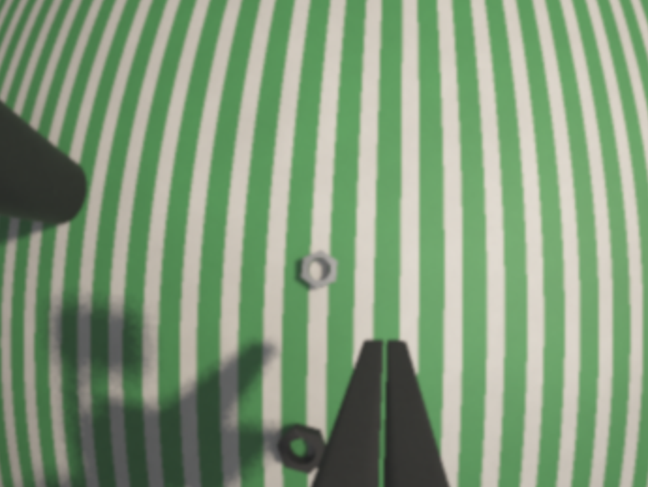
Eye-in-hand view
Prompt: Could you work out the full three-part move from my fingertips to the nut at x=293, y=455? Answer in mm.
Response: 54 mm to the left, then 120 mm down, then 42 mm forward

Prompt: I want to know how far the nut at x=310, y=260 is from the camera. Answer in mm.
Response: 236 mm

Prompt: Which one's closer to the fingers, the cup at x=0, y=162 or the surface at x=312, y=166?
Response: the surface at x=312, y=166

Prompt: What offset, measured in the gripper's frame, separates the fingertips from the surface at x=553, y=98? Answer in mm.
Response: 118 mm to the right, then 70 mm up, then 177 mm forward

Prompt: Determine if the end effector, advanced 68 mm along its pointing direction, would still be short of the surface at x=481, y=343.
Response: yes

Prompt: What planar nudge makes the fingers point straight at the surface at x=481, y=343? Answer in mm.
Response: 56 mm to the right, then 68 mm down

